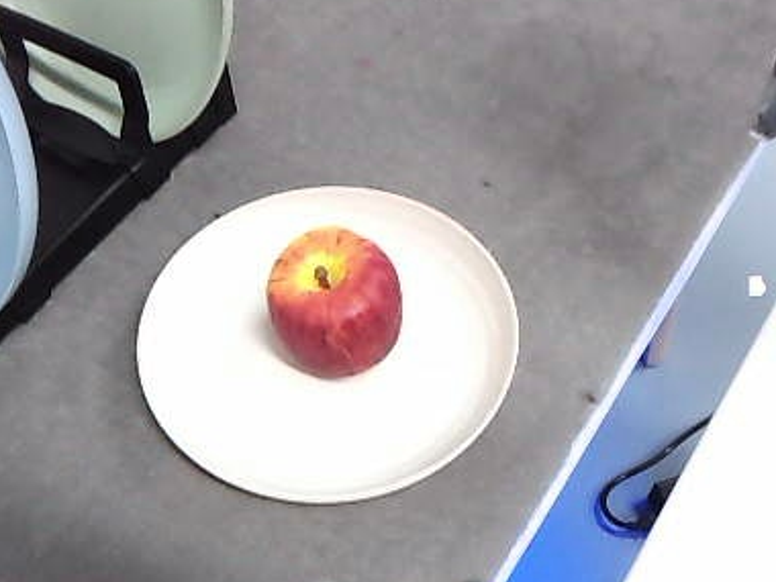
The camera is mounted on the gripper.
Q1. Does a 3 centimetres opening suffice to grasp the red apple across its width? Write 1 for yes and 0 for no.
A1. 0

